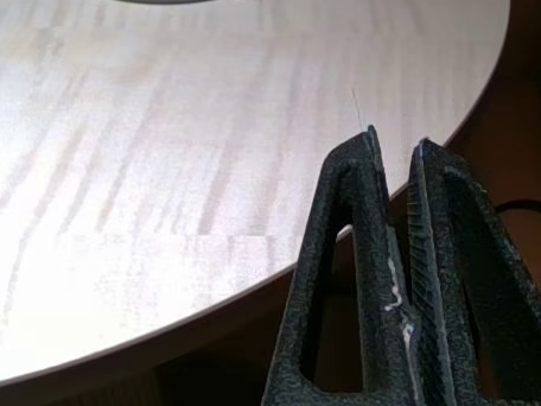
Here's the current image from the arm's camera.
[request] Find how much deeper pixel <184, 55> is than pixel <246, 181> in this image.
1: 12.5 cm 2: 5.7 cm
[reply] 2: 5.7 cm
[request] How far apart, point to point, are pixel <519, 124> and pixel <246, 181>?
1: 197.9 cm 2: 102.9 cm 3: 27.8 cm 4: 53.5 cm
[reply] 4: 53.5 cm
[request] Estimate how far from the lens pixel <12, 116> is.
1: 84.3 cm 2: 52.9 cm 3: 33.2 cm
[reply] 3: 33.2 cm
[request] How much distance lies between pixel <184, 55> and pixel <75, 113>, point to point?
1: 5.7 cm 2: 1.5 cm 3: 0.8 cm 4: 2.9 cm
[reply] 1: 5.7 cm
